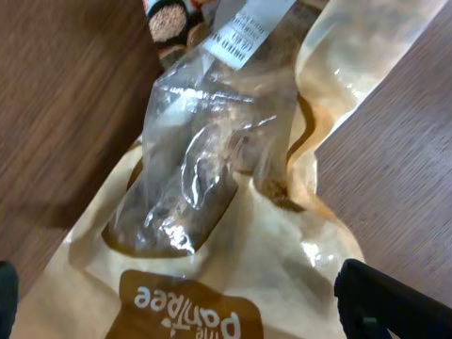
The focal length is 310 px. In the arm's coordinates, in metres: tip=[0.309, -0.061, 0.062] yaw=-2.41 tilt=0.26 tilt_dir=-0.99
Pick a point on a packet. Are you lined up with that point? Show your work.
Packet: at (200, 255)
Going straight down, the gripper lands at: (181, 231)
Gap right in the picture ≈ 0.008 m
Gap up in the picture ≈ -0.009 m
Picture right, in the arm's axes = (cos(yaw), sin(yaw)) = (cos(-2.41), sin(-2.41)) = (-0.744, -0.668)
Picture up, in the arm's axes = (-sin(yaw), cos(yaw)) = (0.668, -0.744)
Move = gap right · picture right + gap up · picture up = 0.008 · (-0.744, -0.668) + (-0.009) · (0.668, -0.744) = (-0.012, 0.001) m
New position = tip + move = (0.309, -0.061) + (-0.012, 0.001) = (0.297, -0.060) m
Length of the move = √((-0.012)² + 0.001²) = 0.012 m
Lined up (within 0.02 m)? 0.012 < 0.02, so yes
